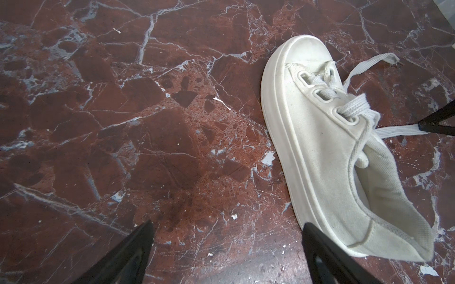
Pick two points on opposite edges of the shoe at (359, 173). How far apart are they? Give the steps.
Physical size ≈ 23.0 cm
Opposite edges: (316, 38), (387, 258)
Size in pixels = √((387 − 316)² + (258 − 38)²) = 231 px
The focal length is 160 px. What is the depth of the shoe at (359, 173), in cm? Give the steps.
Depth = focal length × physical size / size in pixels = 160 × 23.0 / 231 = 15.9 cm
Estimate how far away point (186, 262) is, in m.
0.160
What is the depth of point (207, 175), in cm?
18.6
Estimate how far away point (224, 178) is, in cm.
18.9
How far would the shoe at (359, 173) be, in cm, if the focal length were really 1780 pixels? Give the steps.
Depth = focal length × physical size / size in pixels = 1780 × 23.0 / 231 = 177.2 cm
